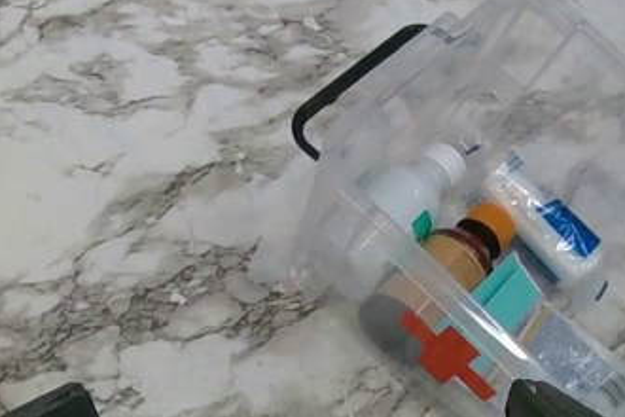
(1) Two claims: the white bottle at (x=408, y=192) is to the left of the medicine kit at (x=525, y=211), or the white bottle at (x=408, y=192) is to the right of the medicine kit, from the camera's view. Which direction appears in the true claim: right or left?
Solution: Left.
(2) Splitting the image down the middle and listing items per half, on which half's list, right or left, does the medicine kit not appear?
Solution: Left.
